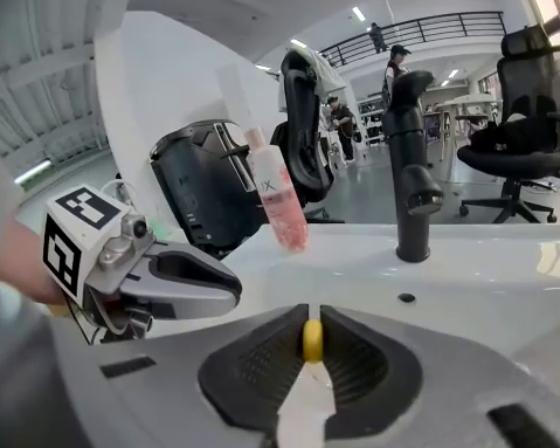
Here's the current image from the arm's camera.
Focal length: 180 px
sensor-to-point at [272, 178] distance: 0.263 m
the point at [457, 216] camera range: 0.786 m
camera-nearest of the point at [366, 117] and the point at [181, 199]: the point at [181, 199]
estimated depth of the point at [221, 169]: 1.272 m
